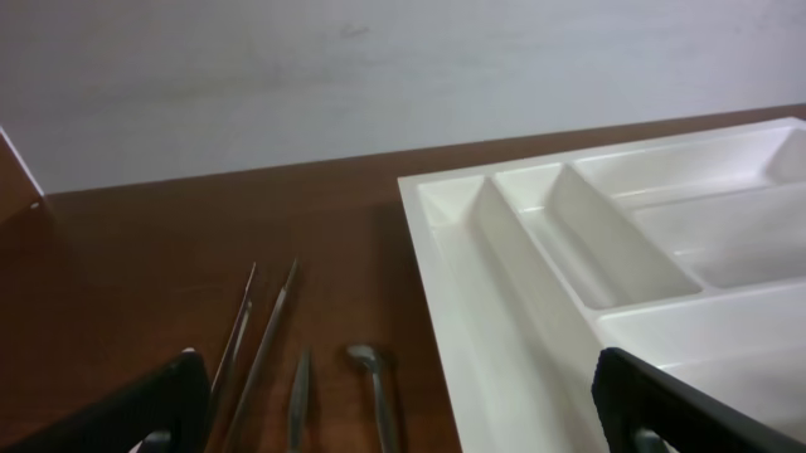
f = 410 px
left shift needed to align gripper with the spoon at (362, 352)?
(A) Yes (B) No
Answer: (A) Yes
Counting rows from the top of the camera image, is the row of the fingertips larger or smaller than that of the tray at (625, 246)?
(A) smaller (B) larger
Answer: (B) larger
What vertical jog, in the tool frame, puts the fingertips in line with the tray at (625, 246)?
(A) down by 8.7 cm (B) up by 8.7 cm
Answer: (A) down by 8.7 cm
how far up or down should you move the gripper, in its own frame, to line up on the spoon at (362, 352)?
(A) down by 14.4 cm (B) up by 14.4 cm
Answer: (A) down by 14.4 cm
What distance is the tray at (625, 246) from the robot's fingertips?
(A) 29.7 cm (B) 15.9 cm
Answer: (A) 29.7 cm
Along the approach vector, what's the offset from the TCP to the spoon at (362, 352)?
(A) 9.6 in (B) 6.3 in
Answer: (B) 6.3 in
